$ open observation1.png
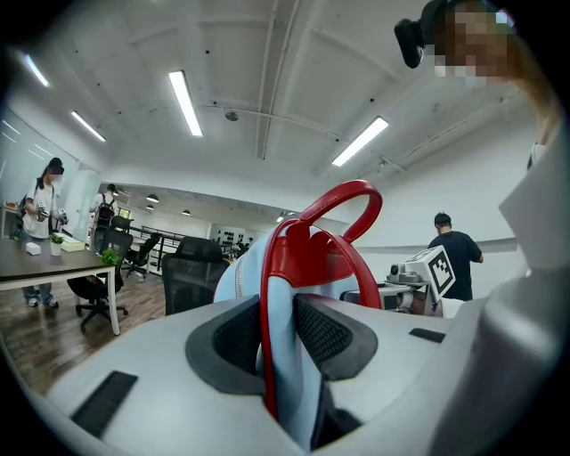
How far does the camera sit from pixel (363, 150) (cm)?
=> Pixel (363, 150) lies at roughly 230 centimeters from the camera.
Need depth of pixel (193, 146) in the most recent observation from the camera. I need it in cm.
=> From the lens, pixel (193, 146) in the most recent observation is about 285 centimeters away.
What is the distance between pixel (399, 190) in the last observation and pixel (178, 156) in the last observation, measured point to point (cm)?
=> A straight line from pixel (399, 190) in the last observation to pixel (178, 156) in the last observation would be 528 centimeters long.
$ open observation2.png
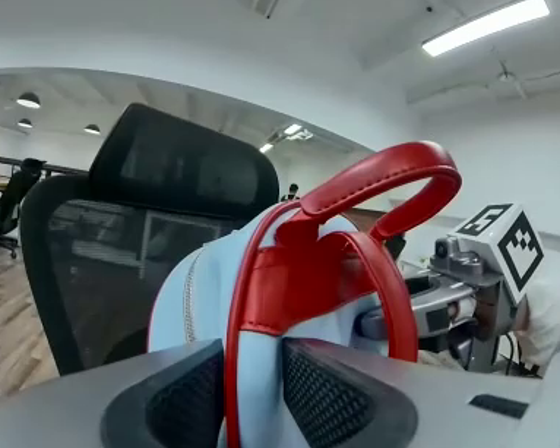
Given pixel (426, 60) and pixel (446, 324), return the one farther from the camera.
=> When pixel (426, 60) and pixel (446, 324) are compared by camera distance, the farther is pixel (426, 60).
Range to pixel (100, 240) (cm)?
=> From the viewpoint of this photo, pixel (100, 240) is 27 centimeters away.
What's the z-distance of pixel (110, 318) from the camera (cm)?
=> Pixel (110, 318) lies at roughly 27 centimeters from the camera.
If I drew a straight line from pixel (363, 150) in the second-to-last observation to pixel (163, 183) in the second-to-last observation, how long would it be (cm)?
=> The 3D distance between pixel (363, 150) in the second-to-last observation and pixel (163, 183) in the second-to-last observation comes to 469 centimeters.
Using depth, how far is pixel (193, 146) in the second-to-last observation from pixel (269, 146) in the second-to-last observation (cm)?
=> The distance from pixel (193, 146) in the second-to-last observation to pixel (269, 146) in the second-to-last observation is 208 centimeters.
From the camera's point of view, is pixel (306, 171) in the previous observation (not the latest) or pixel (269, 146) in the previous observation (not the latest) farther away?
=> Comparing pixel (269, 146) in the previous observation (not the latest) with pixel (306, 171) in the previous observation (not the latest), the object at greater depth is pixel (306, 171) in the previous observation (not the latest).
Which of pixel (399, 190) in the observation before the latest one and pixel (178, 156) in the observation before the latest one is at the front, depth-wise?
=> Between pixel (399, 190) in the observation before the latest one and pixel (178, 156) in the observation before the latest one, the one closer to the camera is pixel (399, 190) in the observation before the latest one.
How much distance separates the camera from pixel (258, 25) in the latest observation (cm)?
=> Pixel (258, 25) in the latest observation appears at a camera distance of 215 centimeters.
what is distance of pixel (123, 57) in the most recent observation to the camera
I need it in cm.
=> The camera is separated from pixel (123, 57) in the most recent observation by 173 centimeters.
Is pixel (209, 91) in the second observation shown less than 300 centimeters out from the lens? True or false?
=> True
